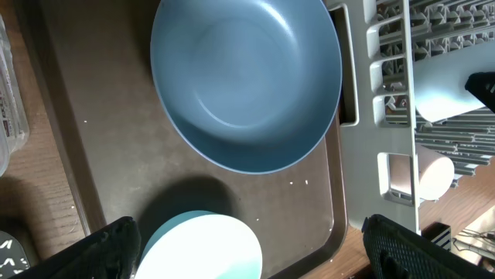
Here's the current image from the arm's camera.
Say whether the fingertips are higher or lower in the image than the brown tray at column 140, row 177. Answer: Lower
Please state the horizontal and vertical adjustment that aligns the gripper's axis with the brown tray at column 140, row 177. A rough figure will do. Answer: Left: 10 cm, down: 6 cm
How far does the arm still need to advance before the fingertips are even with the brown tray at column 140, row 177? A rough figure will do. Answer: About 12 cm
